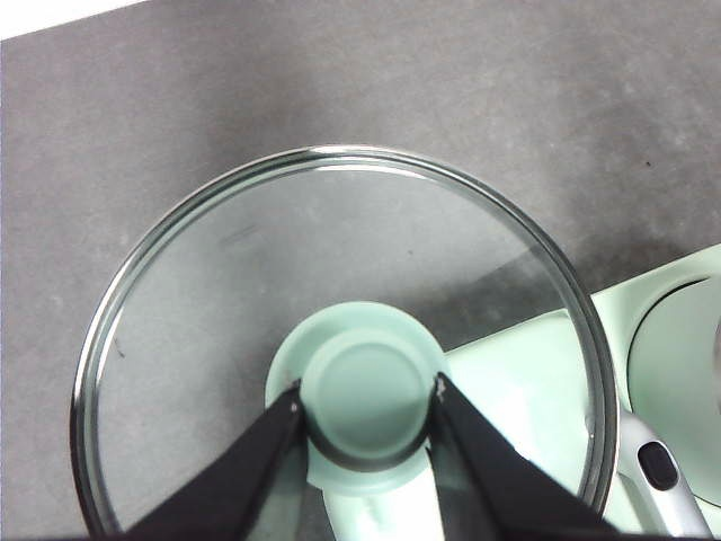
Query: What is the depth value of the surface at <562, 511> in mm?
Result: Approximately 70 mm
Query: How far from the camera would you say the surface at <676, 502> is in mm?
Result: Approximately 254 mm
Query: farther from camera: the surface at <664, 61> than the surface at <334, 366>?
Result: Yes
